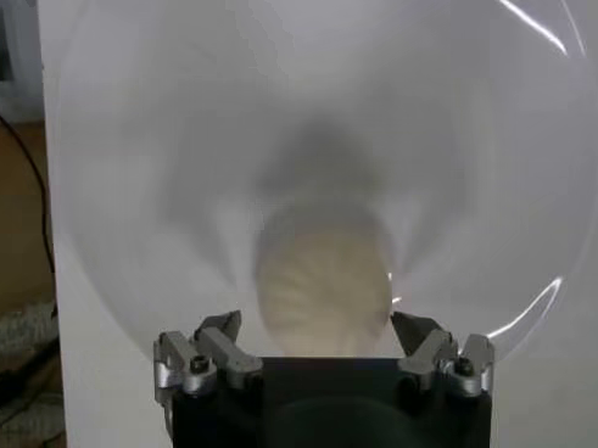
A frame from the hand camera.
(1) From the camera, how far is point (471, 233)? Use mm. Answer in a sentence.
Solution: The estimated depth of point (471, 233) from the camera is 262 mm.
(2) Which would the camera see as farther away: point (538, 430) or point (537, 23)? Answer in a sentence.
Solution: In this photo, of point (538, 430) and point (537, 23), the more distant one is point (538, 430).
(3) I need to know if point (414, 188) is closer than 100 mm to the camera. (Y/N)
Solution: N.
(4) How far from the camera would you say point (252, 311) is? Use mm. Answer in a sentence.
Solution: The z-distance from the camera to point (252, 311) is 260 mm.
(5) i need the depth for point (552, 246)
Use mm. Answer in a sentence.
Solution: Seen from the camera, point (552, 246) lies at a depth of 262 mm.
